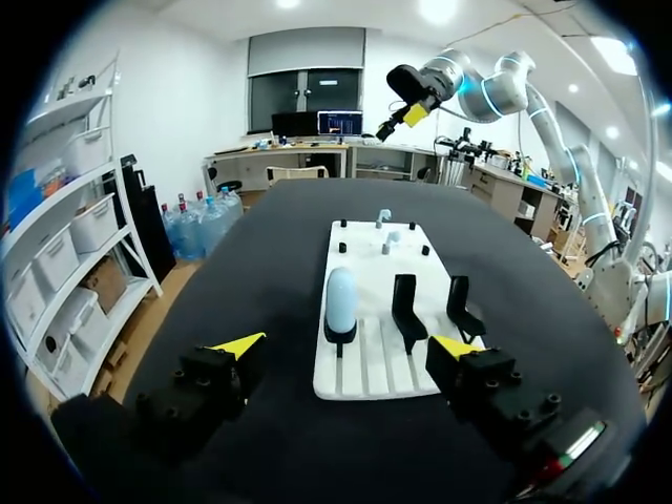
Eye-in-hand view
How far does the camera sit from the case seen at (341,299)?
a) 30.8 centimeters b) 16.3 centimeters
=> b)
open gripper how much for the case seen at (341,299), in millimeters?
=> 23 millimeters
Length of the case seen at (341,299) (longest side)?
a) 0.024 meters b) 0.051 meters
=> b)
